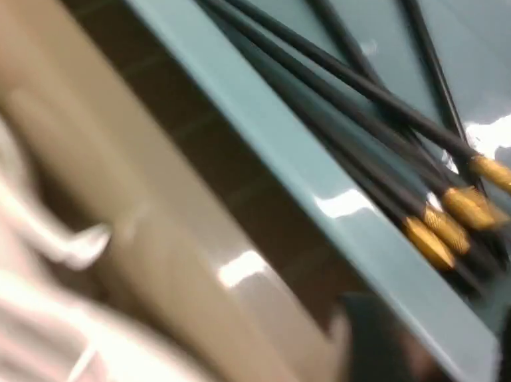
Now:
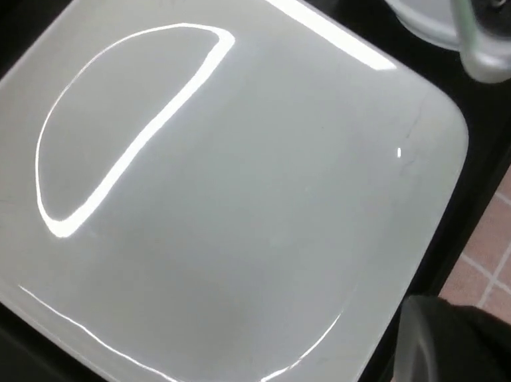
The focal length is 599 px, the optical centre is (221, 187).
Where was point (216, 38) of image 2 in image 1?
out of view
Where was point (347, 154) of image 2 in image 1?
out of view
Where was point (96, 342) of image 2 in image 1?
out of view
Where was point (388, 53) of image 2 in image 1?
out of view
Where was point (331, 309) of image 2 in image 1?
out of view
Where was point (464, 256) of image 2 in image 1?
out of view
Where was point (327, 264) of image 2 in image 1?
out of view
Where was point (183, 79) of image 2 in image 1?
out of view
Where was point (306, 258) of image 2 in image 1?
out of view
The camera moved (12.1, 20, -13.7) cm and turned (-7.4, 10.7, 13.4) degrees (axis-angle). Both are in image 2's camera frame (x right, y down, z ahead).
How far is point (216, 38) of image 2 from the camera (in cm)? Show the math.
In image 1: out of view, so can't triangulate
Estimated depth: about 35.9 cm
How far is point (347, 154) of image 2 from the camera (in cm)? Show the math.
In image 1: out of view, so can't triangulate
Estimated depth: about 35.1 cm
